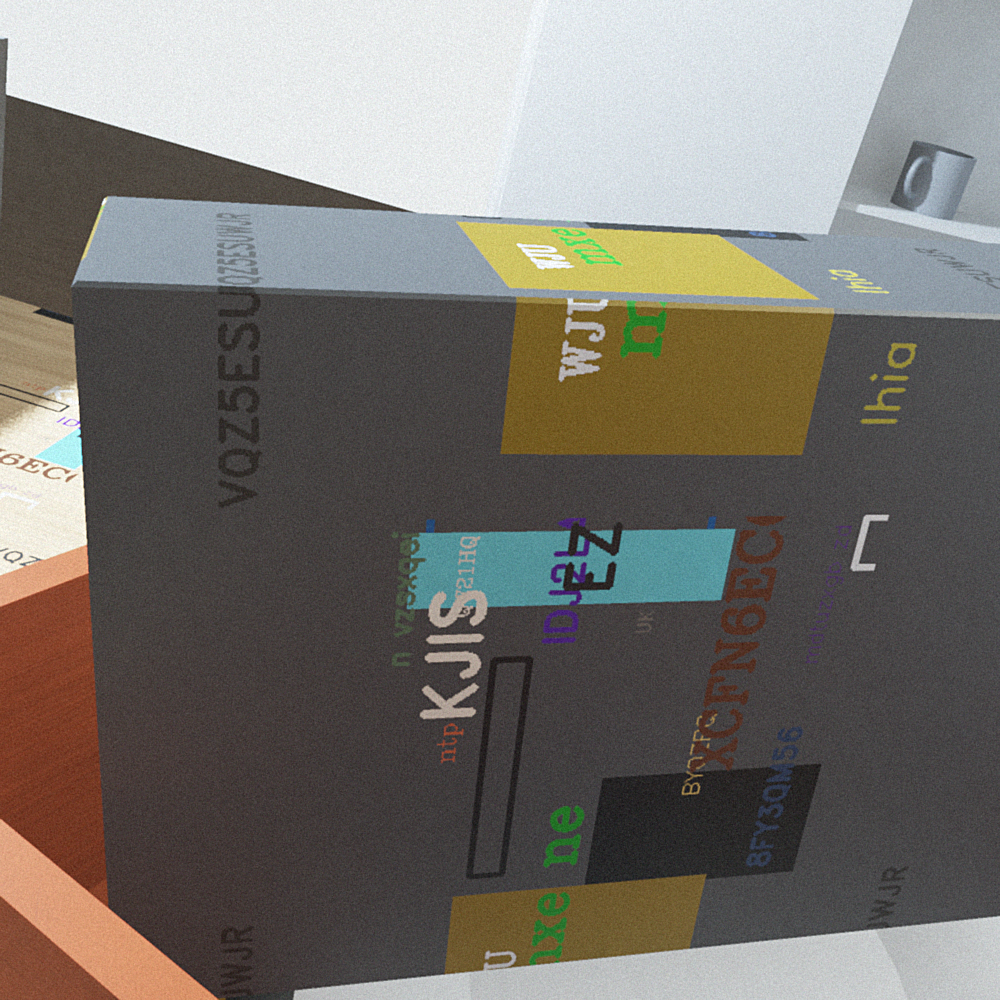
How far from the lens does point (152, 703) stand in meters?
0.210

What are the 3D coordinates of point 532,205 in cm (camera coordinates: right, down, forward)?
(4.1, -37.2, 147.2)

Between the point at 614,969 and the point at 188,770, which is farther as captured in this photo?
the point at 614,969

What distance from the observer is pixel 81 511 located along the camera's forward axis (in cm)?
54.1

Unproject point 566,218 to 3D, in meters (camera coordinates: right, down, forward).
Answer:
(0.085, -0.358, 1.481)

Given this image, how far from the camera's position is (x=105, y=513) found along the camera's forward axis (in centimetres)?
19.2

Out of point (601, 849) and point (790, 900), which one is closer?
point (601, 849)

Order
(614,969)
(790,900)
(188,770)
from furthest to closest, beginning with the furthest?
1. (614,969)
2. (790,900)
3. (188,770)

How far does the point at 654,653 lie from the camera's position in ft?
0.755

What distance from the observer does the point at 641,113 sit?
4.673ft

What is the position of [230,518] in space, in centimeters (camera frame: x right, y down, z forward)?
(-4.6, 0.3, 19.8)

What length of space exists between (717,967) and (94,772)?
177 mm

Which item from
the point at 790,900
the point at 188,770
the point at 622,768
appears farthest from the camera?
the point at 790,900

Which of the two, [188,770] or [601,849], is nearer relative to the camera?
[188,770]

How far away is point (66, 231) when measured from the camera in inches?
138.32

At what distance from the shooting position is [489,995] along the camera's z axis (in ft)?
0.926

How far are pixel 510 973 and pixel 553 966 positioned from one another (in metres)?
0.011

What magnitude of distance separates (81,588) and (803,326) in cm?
18.6

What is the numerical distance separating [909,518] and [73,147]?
4685 millimetres

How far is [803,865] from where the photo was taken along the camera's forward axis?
0.267 meters

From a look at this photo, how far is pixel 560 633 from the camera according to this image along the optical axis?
0.732 feet

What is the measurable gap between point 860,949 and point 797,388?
0.175 m

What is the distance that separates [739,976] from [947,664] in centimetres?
10.4
